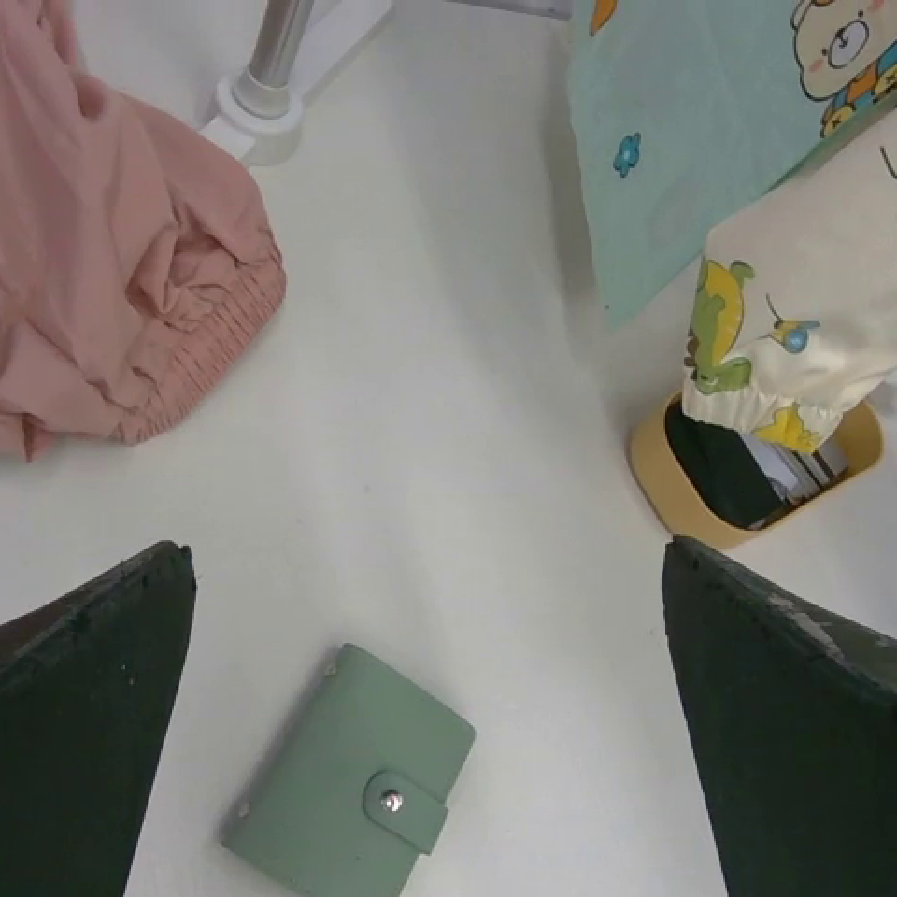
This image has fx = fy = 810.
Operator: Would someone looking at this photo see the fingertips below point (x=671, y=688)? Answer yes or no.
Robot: No
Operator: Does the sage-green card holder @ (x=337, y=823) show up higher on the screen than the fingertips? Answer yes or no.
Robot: No
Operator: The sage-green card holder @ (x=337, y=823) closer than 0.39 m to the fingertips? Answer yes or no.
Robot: Yes
